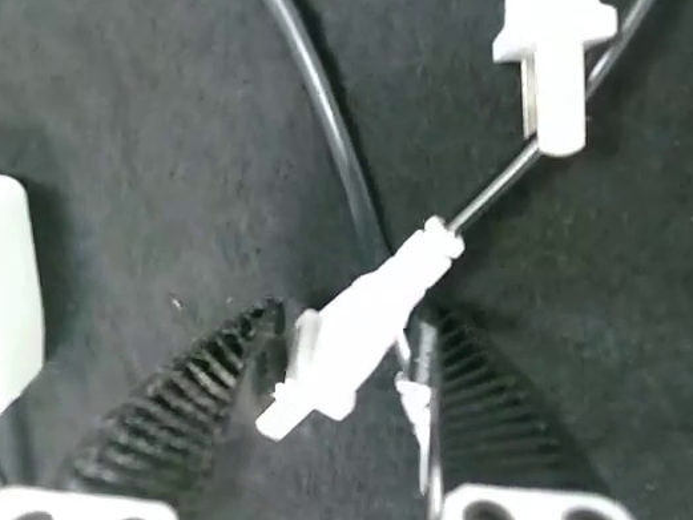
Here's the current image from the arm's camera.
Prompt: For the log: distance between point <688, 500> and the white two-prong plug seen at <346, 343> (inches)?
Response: Approximately 3.3 in.

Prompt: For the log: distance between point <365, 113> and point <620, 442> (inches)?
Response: Approximately 3.5 in.

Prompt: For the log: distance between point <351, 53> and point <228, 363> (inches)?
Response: Approximately 2.3 in.

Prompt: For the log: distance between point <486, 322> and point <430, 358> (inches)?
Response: Approximately 0.9 in.

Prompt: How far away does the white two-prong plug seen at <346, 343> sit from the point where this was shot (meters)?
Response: Approximately 0.118 m.

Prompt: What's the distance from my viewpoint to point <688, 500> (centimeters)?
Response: Approximately 13.6 cm.

